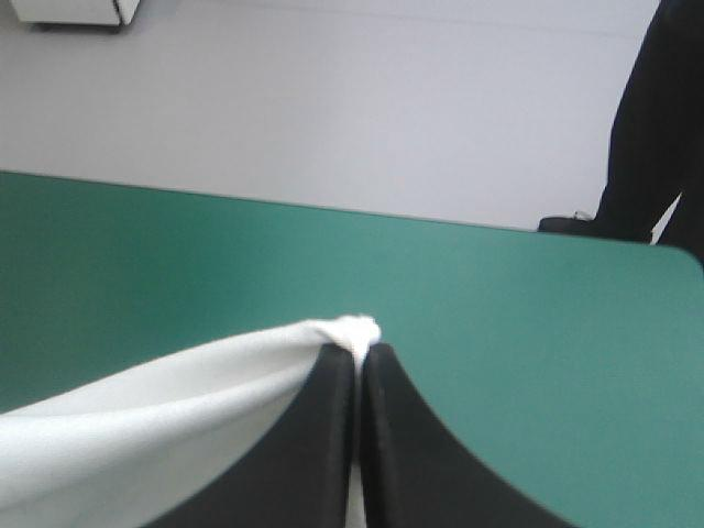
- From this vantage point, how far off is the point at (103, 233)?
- about 612 mm
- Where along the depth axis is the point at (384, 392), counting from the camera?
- about 94 mm
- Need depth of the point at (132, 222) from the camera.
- about 623 mm
